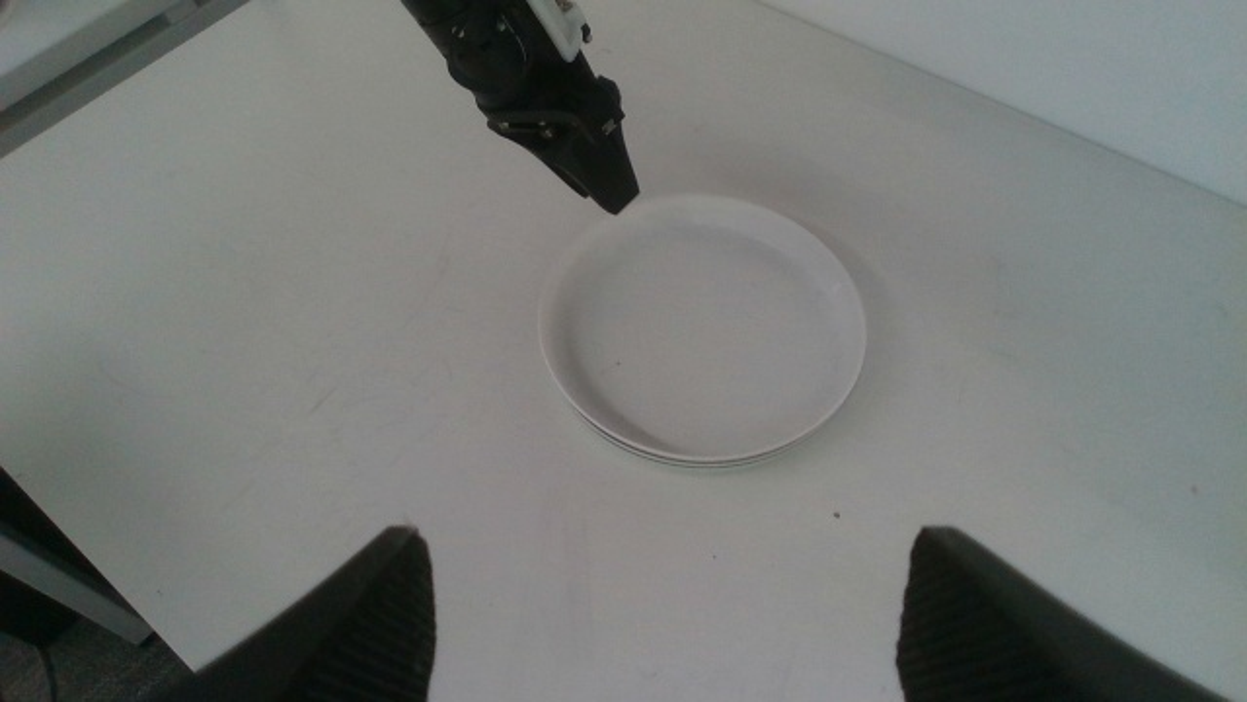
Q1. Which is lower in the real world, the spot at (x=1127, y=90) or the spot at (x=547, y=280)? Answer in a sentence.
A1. It's the spot at (x=547, y=280).

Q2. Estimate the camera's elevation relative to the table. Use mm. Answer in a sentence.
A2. The camera is at 441 mm.

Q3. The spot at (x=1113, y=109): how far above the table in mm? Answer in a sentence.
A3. Its height is 23 mm.

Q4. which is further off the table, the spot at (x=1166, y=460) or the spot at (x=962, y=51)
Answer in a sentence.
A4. It's the spot at (x=962, y=51).

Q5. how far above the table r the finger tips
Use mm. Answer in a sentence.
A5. The tips are 324 mm up.

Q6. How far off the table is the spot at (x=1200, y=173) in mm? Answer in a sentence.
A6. It's 0 mm up.

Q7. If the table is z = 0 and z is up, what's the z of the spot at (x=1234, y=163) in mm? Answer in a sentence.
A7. It's 21 mm up.

